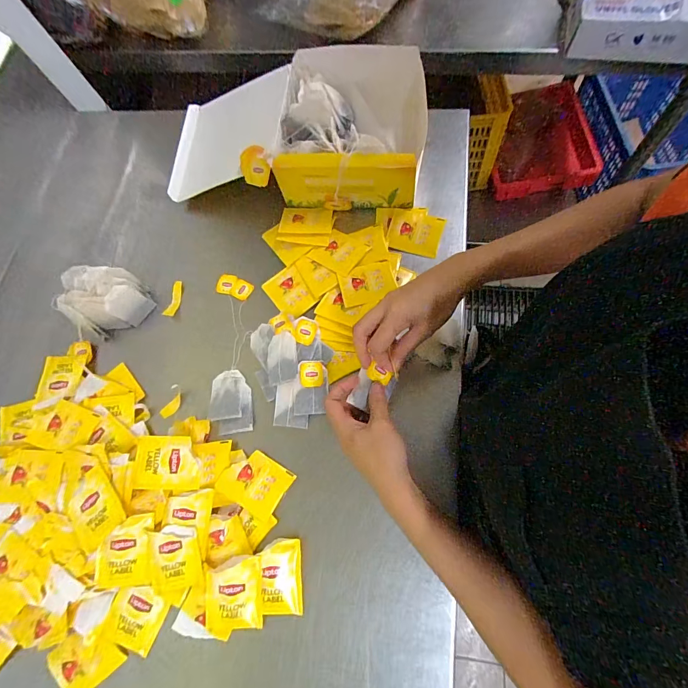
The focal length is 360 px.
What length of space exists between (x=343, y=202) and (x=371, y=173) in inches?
2.42

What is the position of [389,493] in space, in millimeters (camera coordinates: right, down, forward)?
(40, 129, 306)

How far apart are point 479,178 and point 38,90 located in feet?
4.120

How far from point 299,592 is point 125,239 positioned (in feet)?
1.798

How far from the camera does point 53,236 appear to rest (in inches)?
22.91

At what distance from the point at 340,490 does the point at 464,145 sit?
20.32 inches

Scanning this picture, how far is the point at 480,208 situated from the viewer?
1394 mm

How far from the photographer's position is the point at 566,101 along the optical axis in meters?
1.144

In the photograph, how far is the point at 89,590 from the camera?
38.7cm

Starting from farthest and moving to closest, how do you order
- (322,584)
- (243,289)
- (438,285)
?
(243,289), (322,584), (438,285)

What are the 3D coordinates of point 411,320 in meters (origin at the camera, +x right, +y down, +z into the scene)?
(0.063, -0.021, 0.323)

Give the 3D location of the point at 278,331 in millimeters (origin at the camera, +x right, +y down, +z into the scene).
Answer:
(-80, -15, 457)

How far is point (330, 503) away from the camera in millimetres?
392

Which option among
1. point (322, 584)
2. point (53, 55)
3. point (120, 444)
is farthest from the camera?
point (53, 55)

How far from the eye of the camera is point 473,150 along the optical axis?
4.111 ft

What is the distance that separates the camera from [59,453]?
0.436 metres

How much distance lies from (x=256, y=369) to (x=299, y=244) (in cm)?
18.0

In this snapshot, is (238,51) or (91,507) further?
(238,51)

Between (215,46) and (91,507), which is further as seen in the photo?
(215,46)

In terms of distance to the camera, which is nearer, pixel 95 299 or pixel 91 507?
pixel 91 507

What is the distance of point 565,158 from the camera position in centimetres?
125.2

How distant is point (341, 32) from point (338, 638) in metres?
0.945

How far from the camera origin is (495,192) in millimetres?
1357
